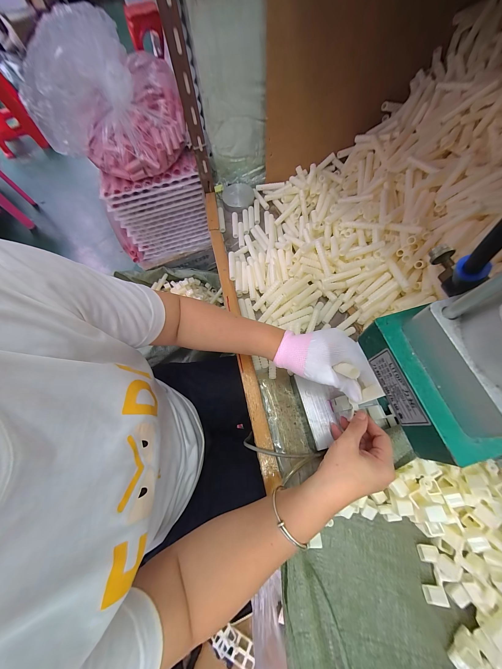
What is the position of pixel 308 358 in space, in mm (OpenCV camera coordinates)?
(74, 31, 284)

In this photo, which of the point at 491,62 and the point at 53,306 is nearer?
the point at 53,306

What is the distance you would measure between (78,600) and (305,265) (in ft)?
1.757

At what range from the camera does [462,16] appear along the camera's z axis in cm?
41.4

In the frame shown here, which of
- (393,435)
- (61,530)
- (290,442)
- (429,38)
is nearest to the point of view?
(61,530)

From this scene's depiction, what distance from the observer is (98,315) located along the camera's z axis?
235 mm

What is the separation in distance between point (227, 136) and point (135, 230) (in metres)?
0.398

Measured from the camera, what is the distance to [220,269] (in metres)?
0.518

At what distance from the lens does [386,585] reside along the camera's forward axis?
0.312 m

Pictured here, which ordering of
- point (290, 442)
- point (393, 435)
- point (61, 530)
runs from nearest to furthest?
1. point (61, 530)
2. point (393, 435)
3. point (290, 442)

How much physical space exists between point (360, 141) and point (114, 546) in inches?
32.30

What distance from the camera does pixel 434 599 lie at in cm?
29.3

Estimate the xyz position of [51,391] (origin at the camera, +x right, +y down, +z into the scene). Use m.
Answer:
(-0.161, 0.046, 0.178)

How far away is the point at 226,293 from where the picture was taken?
18.97 inches

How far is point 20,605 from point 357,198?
2.422 feet

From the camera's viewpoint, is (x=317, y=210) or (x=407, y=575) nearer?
(x=407, y=575)

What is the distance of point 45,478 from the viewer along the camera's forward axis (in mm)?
164

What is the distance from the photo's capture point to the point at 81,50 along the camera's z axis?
49.3cm

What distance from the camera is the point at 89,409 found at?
20.2cm

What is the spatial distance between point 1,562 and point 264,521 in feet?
0.730

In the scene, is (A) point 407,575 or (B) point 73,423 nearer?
(B) point 73,423

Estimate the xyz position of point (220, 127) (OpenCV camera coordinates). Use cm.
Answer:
(-7.6, -51.0, 54.2)

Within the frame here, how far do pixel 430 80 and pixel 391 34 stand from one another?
0.156 metres
